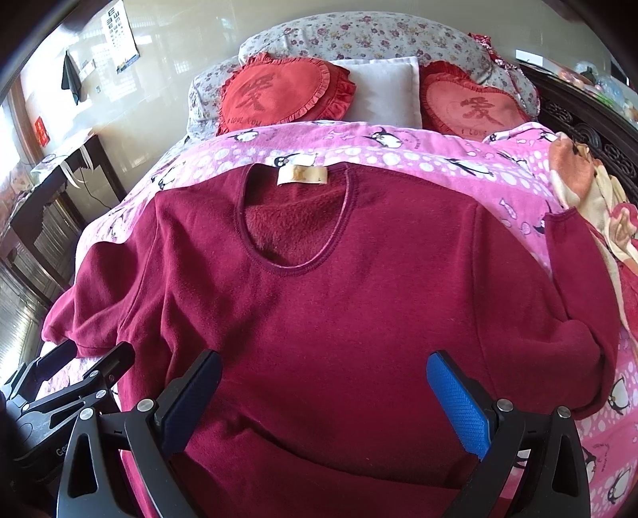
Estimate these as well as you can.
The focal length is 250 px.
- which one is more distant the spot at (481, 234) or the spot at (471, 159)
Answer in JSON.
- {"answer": "spot at (471, 159)"}
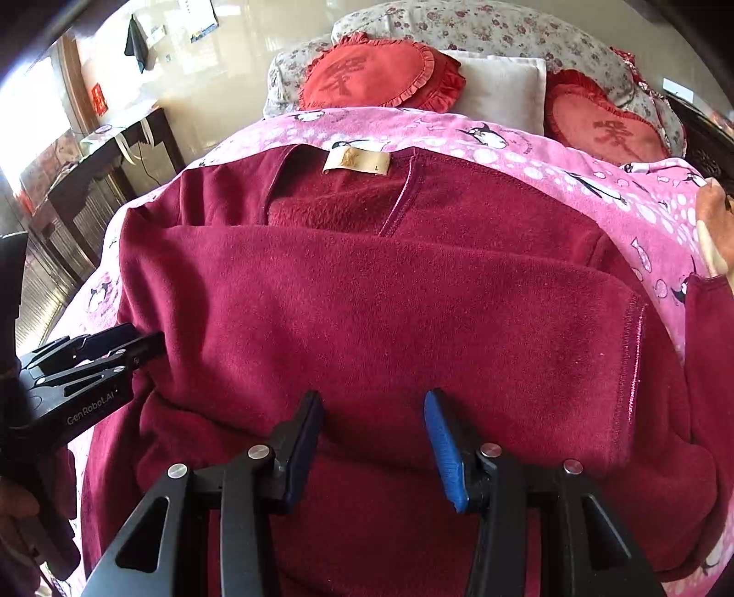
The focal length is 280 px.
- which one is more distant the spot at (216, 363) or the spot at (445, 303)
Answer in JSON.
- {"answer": "spot at (216, 363)"}
